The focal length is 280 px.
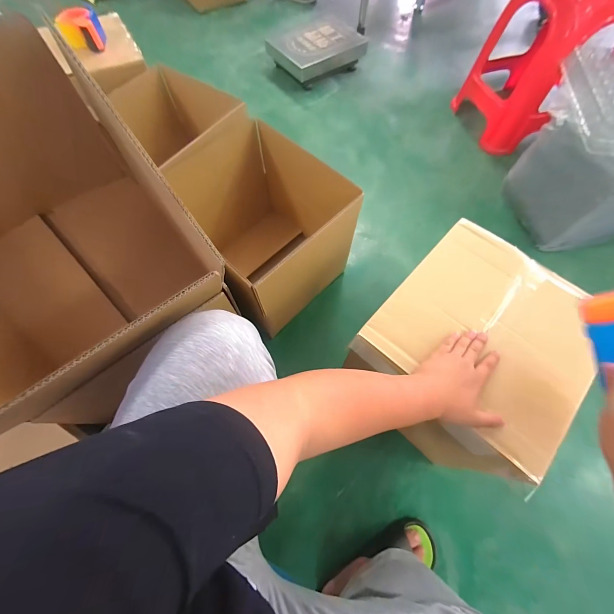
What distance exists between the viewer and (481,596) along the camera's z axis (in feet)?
1.959

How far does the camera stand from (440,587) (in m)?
0.454

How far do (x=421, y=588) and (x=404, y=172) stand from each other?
122.6 centimetres

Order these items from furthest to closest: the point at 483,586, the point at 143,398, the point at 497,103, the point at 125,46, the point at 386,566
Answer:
1. the point at 497,103
2. the point at 125,46
3. the point at 483,586
4. the point at 386,566
5. the point at 143,398

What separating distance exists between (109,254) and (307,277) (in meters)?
0.456

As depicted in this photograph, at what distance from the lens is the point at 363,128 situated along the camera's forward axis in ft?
3.968

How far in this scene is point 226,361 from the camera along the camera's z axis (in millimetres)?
338

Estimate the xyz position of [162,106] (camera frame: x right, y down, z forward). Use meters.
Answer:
(-0.461, -0.641, 0.894)

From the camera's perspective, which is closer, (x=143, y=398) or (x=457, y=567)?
(x=143, y=398)

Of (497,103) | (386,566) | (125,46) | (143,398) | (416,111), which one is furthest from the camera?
(416,111)

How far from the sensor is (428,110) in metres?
1.293

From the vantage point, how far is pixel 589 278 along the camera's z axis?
1.001 m

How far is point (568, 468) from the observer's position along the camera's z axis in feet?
1.970

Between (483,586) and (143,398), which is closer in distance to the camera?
(143,398)

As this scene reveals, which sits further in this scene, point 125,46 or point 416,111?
point 416,111

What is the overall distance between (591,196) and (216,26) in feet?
6.542

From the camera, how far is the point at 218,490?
167 millimetres

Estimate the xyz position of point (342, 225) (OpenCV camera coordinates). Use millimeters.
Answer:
(81, -184, 630)

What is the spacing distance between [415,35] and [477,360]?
6.657 ft

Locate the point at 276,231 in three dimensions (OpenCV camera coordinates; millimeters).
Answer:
(-108, -264, 980)

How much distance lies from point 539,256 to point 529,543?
2.897 ft

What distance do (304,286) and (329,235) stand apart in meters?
0.163

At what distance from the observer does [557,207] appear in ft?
2.829
